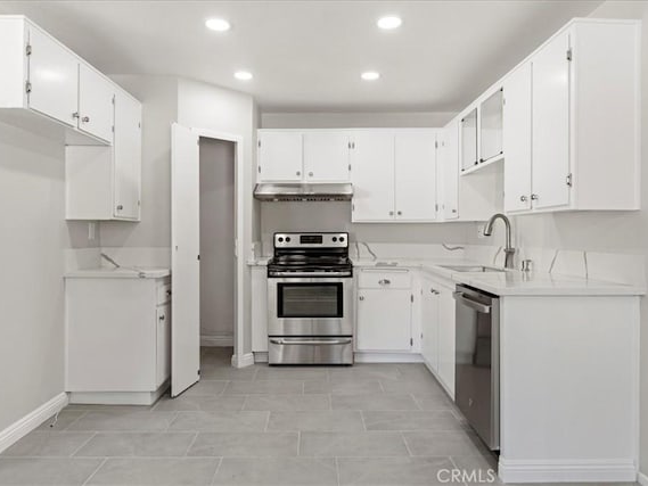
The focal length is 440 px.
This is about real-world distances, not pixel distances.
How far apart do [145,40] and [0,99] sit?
3.58ft

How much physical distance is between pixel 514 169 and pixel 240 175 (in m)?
2.35

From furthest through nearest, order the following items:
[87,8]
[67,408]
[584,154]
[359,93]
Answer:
[359,93] > [67,408] > [87,8] > [584,154]

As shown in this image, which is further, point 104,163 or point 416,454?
point 104,163

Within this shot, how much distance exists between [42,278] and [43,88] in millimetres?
1183

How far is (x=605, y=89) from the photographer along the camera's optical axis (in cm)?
207

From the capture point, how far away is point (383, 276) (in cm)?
406

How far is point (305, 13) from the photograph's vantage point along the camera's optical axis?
2.58m

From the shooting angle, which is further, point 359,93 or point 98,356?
point 359,93

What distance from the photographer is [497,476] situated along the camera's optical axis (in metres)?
2.17

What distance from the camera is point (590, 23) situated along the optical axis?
205 cm

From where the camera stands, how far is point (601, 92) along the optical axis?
207 cm

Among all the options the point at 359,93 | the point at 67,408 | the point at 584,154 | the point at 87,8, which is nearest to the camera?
the point at 584,154

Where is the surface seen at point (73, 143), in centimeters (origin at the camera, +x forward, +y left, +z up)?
(301, 174, 69)

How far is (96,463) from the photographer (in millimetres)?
2249

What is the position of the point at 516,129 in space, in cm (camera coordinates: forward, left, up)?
(261, -113, 67)

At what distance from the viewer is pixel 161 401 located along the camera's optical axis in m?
3.11

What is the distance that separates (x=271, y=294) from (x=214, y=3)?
2.36m

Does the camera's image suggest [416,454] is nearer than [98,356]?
Yes

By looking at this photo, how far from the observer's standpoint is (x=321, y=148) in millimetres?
4278

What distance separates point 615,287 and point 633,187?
0.48 metres

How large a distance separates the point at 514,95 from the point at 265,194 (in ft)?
7.44

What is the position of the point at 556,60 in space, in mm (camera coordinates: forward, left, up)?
(2194, -1147, 901)
